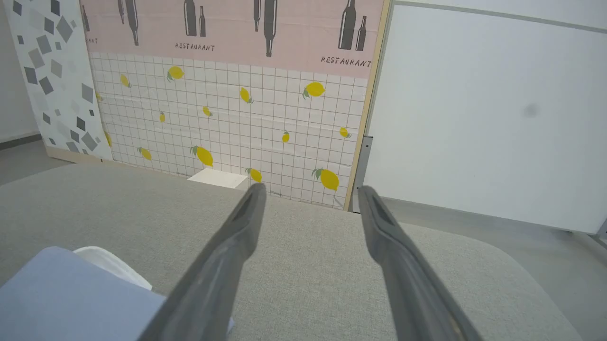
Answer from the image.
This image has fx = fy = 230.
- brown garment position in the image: Brown garment not found
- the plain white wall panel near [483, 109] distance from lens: 0.922 meters
